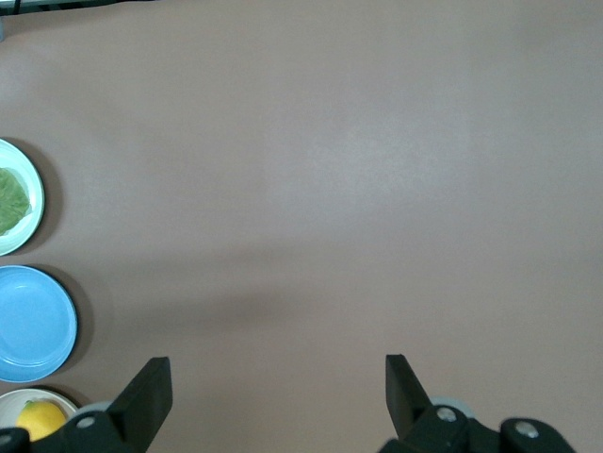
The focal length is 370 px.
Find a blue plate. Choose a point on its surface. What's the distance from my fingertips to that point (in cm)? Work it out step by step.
Where the fingertips would meet: pixel (279, 360), depth: about 16.4 cm
Blue plate: pixel (39, 320), depth: about 61.6 cm
Forward = object depth - fingertip depth = 61.6 - 16.4 = 45.2 cm
Right of the fingertips: about -44.1 cm
Down from the fingertips: about 9.8 cm
Total distance = sqrt(forward^2 + right^2 + down^2) = sqrt(45.2^2 + (-44.1)^2 + 9.8^2) = 63.9 cm
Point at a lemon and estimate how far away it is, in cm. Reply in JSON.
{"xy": [40, 417], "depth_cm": 58.9}
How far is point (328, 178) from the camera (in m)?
0.60
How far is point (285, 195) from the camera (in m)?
0.60
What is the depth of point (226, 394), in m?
0.63
